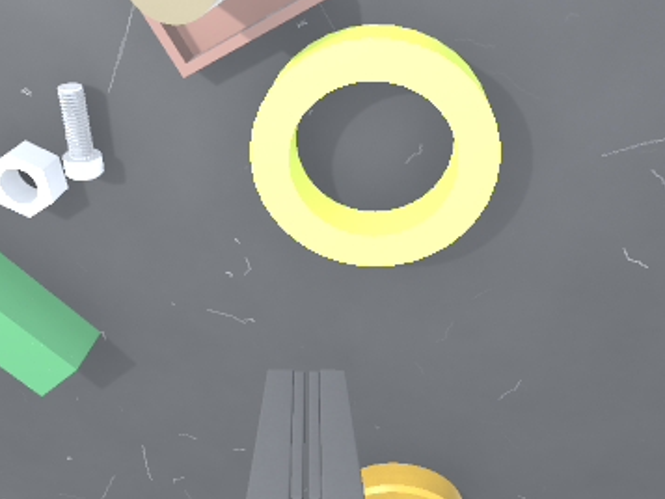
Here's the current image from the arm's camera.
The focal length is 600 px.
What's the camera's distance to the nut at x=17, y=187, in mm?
313 mm.
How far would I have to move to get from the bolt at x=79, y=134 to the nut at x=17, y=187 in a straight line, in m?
0.057 m.
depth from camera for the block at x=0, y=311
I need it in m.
0.328 m.
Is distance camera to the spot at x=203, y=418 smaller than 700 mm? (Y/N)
Y.
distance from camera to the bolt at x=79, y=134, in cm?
28.6 cm.
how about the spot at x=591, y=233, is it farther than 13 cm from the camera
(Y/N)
Y.
